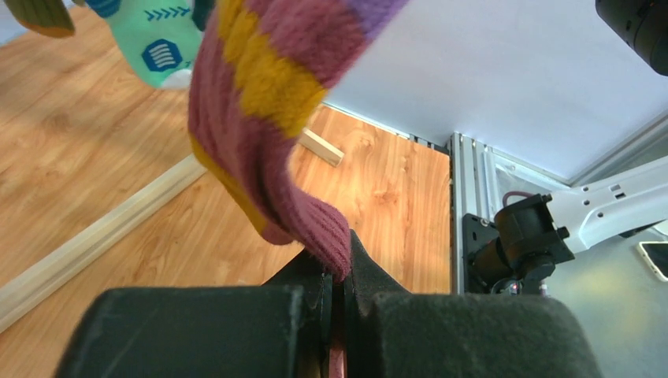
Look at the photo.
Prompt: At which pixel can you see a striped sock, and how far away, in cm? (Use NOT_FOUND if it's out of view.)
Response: (260, 102), 7.1 cm

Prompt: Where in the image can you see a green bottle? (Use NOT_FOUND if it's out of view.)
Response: NOT_FOUND

